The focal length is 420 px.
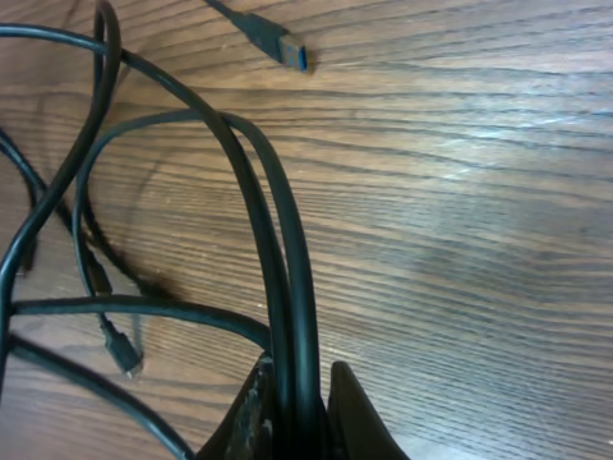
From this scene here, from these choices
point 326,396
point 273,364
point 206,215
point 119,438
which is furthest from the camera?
point 119,438

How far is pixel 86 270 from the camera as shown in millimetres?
264

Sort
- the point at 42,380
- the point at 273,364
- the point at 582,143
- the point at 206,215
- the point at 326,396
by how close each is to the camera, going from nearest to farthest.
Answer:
the point at 273,364 → the point at 582,143 → the point at 326,396 → the point at 206,215 → the point at 42,380

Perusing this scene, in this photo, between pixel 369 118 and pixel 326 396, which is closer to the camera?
pixel 369 118

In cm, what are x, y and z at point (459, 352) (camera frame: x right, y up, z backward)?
(6.4, -5.1, -17.2)

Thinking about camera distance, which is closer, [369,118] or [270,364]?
[270,364]

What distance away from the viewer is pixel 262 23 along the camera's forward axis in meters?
0.196

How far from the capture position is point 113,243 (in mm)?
260

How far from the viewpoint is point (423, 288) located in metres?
0.176

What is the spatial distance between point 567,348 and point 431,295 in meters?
0.054

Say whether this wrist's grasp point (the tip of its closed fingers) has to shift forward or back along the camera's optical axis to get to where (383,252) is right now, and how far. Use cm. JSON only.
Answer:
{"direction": "forward", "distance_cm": 8.7}

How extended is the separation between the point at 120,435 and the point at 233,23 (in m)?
0.265

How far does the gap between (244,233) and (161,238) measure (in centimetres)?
5.8

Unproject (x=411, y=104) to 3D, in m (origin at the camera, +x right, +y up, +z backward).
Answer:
(0.044, 0.052, -0.170)

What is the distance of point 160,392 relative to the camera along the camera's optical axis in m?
0.256

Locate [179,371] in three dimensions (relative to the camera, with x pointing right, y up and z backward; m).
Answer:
(-0.075, -0.083, -0.246)

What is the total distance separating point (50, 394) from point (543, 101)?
0.361 meters

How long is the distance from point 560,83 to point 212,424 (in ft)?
0.784

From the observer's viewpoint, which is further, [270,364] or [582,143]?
[582,143]

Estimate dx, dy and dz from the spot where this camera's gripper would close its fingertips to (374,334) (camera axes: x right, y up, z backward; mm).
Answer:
(28, -13, -93)

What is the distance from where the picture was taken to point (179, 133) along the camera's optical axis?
0.227 m

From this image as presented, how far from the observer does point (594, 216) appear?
0.476ft

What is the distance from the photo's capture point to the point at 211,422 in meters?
0.240

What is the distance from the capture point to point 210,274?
8.97 inches

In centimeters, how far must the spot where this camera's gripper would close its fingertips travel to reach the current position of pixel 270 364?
1.9

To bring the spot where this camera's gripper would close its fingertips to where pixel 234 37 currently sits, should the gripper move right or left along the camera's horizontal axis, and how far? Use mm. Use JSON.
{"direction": "left", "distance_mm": 38}

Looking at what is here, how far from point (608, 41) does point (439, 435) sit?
0.548 feet
